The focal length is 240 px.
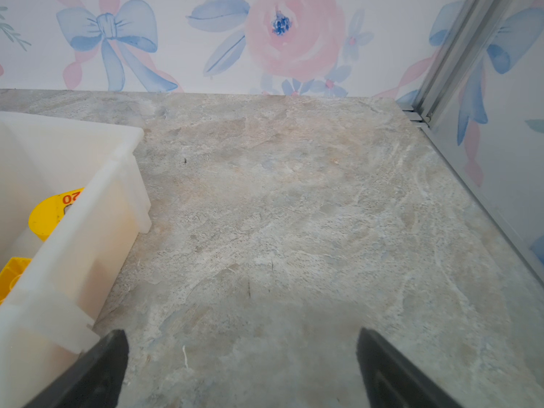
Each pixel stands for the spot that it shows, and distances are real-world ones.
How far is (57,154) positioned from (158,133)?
0.432ft

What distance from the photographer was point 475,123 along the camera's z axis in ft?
1.24

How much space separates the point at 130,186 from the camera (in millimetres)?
161

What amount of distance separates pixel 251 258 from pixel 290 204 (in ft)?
0.23

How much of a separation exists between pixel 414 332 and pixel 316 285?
0.07 m

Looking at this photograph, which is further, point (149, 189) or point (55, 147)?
point (149, 189)

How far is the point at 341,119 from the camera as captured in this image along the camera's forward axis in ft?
1.19

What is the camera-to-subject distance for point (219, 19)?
34.4 centimetres

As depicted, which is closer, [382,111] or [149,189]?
[149,189]

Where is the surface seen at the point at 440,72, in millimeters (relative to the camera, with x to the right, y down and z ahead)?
(248, -185, 400)

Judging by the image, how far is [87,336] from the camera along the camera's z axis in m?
0.14

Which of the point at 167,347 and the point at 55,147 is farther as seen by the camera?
the point at 55,147

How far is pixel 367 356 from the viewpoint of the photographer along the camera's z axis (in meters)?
0.09

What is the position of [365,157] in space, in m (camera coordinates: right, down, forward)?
(0.110, -0.053, 0.312)

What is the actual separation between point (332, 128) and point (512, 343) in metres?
0.26

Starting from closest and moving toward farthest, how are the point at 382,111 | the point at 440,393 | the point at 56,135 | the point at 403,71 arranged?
1. the point at 440,393
2. the point at 56,135
3. the point at 382,111
4. the point at 403,71

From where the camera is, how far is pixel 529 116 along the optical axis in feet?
1.04

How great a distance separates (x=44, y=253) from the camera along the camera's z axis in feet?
0.34

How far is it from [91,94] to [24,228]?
0.25 meters

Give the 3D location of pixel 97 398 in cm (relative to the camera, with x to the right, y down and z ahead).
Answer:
(-5.5, 5.7, 7.1)

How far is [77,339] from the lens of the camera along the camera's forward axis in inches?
4.96

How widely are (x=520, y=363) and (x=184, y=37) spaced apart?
47.5 centimetres

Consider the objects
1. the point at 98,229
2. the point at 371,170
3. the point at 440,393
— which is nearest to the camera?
the point at 440,393
